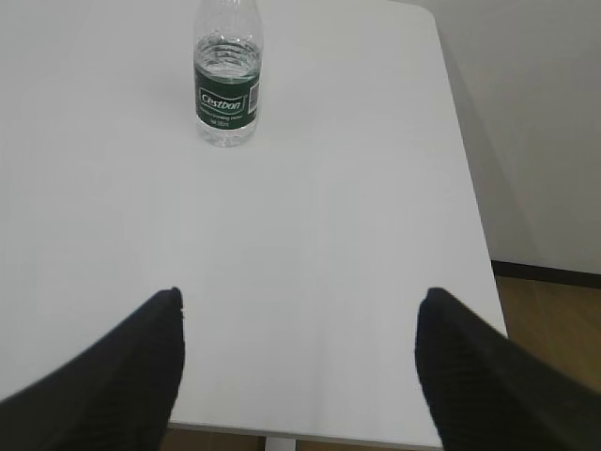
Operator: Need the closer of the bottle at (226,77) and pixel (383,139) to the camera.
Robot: The bottle at (226,77), I think.
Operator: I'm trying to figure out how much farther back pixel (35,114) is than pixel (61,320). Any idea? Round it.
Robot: About 0.11 m.
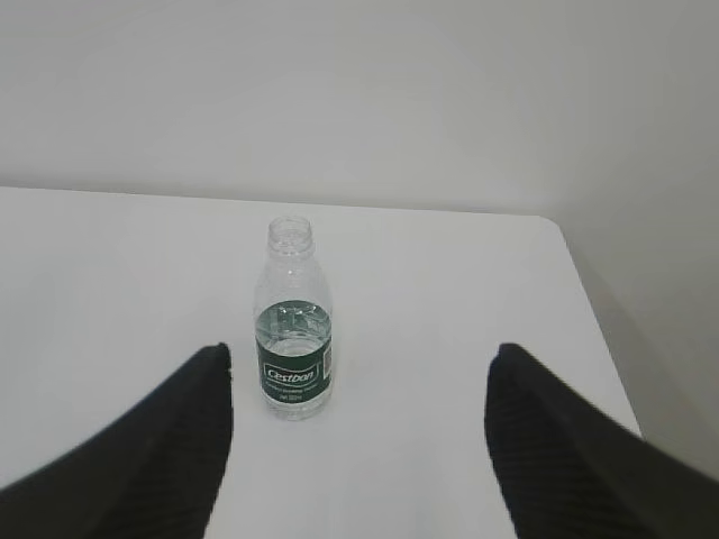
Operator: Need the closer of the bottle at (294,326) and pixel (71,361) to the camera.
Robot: The bottle at (294,326), I think.
